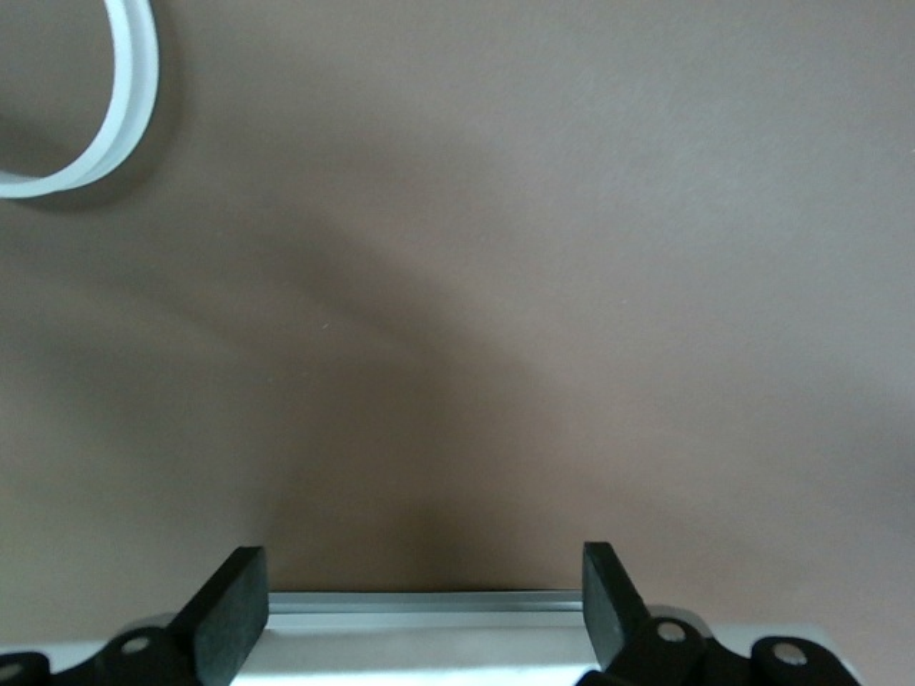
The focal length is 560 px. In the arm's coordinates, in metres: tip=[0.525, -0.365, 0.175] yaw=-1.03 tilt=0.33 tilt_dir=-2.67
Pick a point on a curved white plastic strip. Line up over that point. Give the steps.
Curved white plastic strip: at (135, 86)
Where the gripper would land: (450, 331)
Error right in the picture ≈ -0.149 m
Error up in the picture ≈ 0.135 m
Picture right, in the arm's axes = (cos(yaw), sin(yaw)) = (cos(-1.03), sin(-1.03)) = (0.515, -0.857)
Picture up, in the arm's axes = (-sin(yaw), cos(yaw)) = (0.857, 0.515)
Move = error right × picture right + error up × picture up = -0.149 × (0.515, -0.857) + 0.135 × (0.857, 0.515) = (0.039, 0.197) m
Target = tip + move = (0.525, -0.365) + (0.039, 0.197) = (0.564, -0.168) m
Length of the move = √(0.039² + 0.197²) = 0.201 m
Lined up before the move (within 0.02 m)? 0.201 ≥ 0.02, so no
